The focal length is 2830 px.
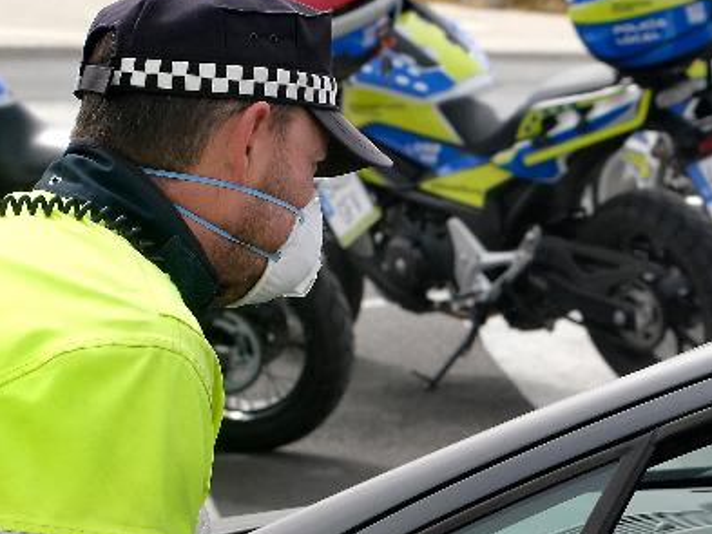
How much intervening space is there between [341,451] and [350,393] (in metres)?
0.71

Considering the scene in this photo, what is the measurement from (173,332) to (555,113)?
17.9ft

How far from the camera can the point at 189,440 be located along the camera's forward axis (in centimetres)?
238

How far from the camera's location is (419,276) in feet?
26.0

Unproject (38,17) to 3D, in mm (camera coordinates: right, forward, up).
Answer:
(-2005, 18279, 1590)

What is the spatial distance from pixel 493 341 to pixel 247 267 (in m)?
6.36

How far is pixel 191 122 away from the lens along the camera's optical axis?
256cm

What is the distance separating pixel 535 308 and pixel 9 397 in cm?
549

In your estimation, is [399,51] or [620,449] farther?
[399,51]

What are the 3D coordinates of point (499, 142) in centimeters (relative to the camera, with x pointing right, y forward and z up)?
(40, 785, 35)

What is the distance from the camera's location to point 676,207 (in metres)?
7.47

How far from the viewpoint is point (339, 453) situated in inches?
299

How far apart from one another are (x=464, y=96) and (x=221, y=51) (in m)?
5.45

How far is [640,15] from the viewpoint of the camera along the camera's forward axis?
772 centimetres

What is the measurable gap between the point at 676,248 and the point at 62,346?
521cm

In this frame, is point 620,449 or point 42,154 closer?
point 620,449

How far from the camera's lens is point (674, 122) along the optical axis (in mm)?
7771

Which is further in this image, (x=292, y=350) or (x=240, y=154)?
(x=292, y=350)

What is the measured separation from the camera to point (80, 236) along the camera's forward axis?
2.49 m

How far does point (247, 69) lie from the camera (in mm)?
2554

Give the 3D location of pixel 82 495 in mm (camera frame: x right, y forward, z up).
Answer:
(-220, 2324, -185)
